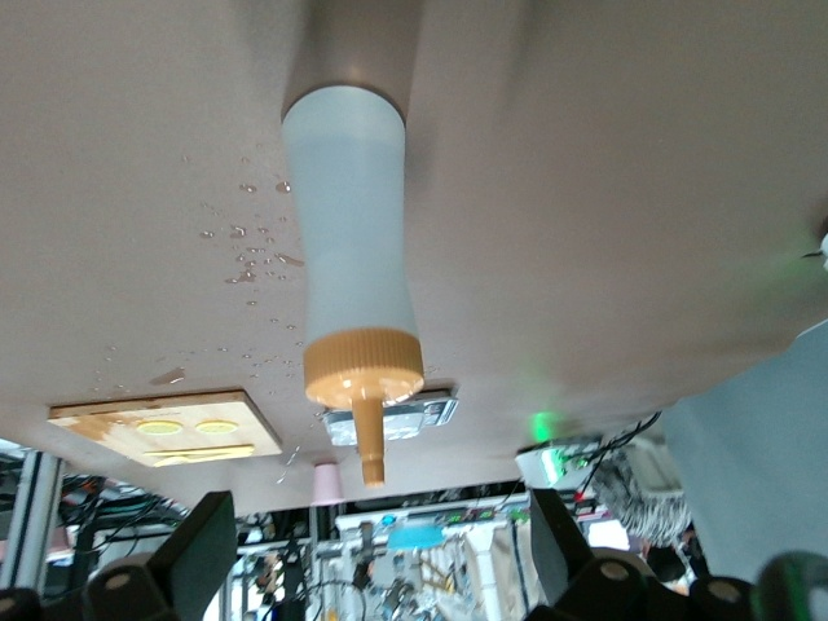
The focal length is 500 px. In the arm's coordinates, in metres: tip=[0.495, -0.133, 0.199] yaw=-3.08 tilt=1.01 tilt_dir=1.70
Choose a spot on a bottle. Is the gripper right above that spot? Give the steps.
Bottle: pixel (346, 245)
Going straight down, the gripper lands at: (349, 62)
Offset right in the image ≈ -0.009 m
Offset up in the image ≈ -0.023 m
Image right, in the arm's axes = (cos(yaw), sin(yaw)) = (cos(-3.08), sin(-3.08)) = (-0.998, -0.062)
Image up, in the arm's axes = (-sin(yaw), cos(yaw)) = (0.062, -0.998)
Move = offset right × image right + offset up × image up = -0.009 × (-0.998, -0.062) + (-0.023) × (0.062, -0.998) = (0.008, 0.024) m
Goal = tip + move = (0.495, -0.133) + (0.008, 0.024) = (0.503, -0.109) m
Distance to move = √(0.008² + 0.024²) = 0.025 m
Lined up (within 0.02 m)? 0.025 ≥ 0.02, so no
